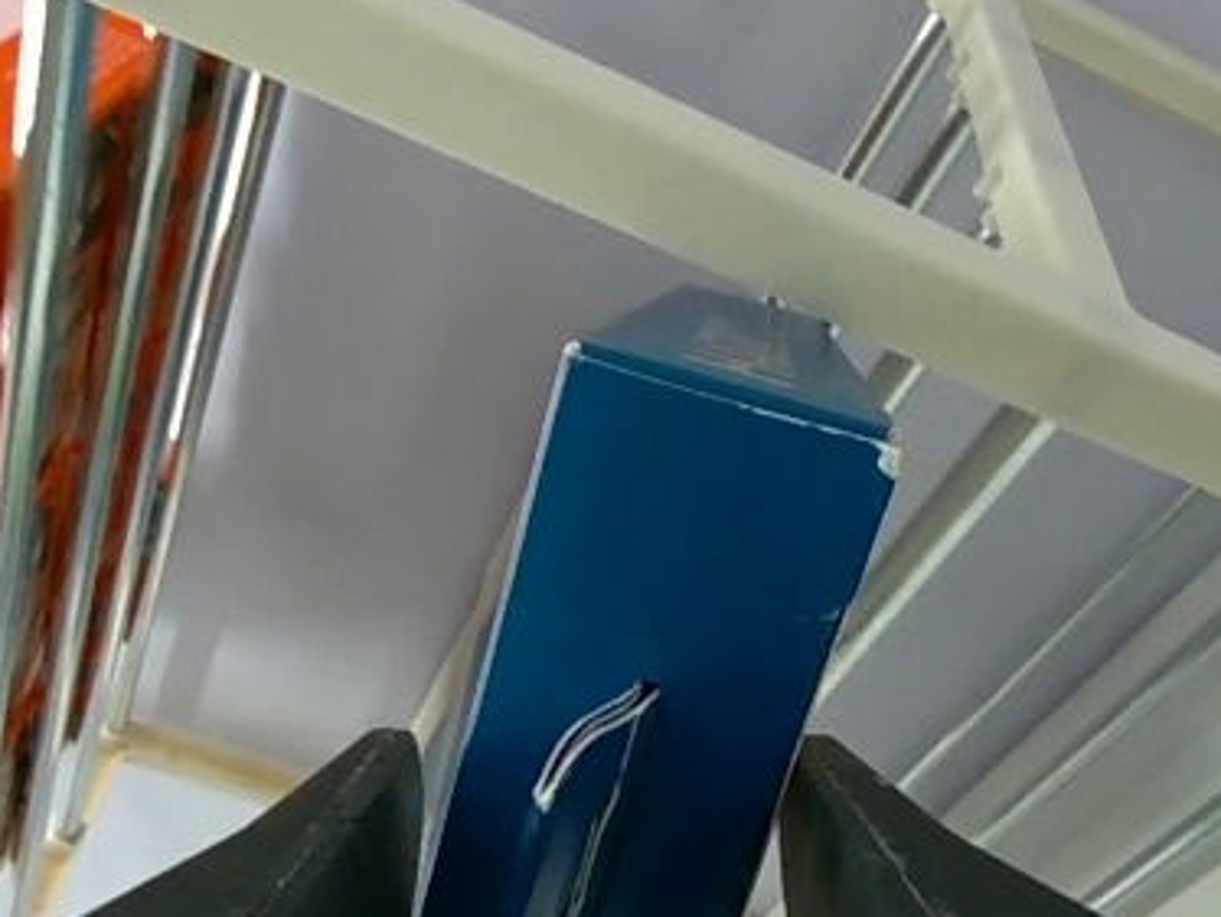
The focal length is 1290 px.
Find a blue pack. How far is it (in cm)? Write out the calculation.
Location: (713, 461)
Opposite edges: (460, 743), (764, 844)
Apparent size = sqrt((764 - 460)^2 + (844 - 743)^2) = 320 px
True size ≈ 3.3 cm
Distance = focal length * true size / apparent size = 1290 * 3.3 / 320 = 13.3 cm
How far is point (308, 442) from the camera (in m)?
0.470
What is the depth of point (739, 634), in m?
0.127
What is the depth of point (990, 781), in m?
0.526
